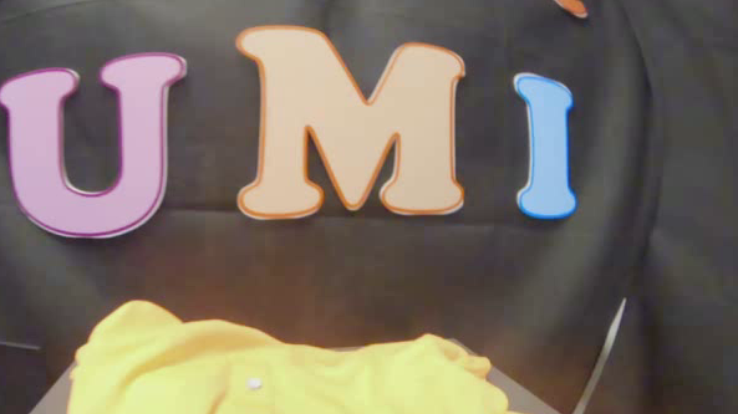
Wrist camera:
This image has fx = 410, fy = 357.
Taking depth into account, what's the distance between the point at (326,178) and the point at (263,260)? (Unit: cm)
Estimated: 15.7 centimeters.
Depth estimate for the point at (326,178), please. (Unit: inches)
Looks like 21.8 inches.
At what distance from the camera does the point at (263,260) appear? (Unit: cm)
I'd say 54.6 centimeters.
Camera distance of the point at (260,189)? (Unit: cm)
Roughly 52.8 centimeters from the viewpoint.
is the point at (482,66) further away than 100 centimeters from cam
No.
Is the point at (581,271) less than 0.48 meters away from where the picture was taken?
No.
